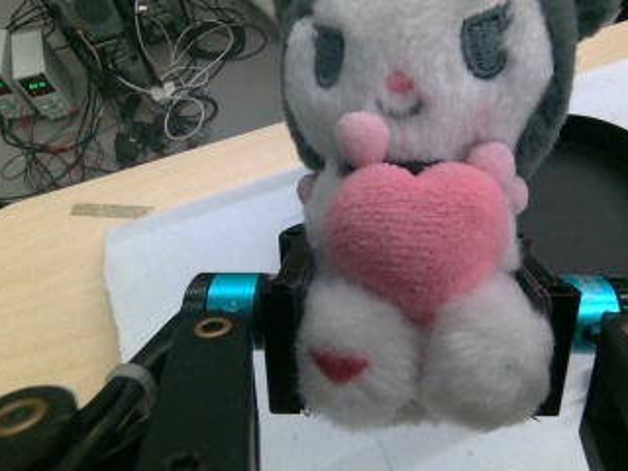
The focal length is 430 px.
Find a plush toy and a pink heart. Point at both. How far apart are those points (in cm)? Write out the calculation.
Plush toy: pixel (430, 81), depth ≈ 5.9 cm
Pink heart: pixel (415, 228), depth ≈ 5.2 cm
Difference in the image plane ≈ 2.1 cm
Depth difference = 5.9 - 5.2 = 0.7 cm
Straight-line distance = sqrt(difference in the image plane^2 + depth difference^2) = sqrt(2.1^2 + 0.7^2) = 2.2 cm
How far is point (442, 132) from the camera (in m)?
0.061
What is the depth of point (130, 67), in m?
1.247
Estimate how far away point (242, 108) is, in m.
1.296
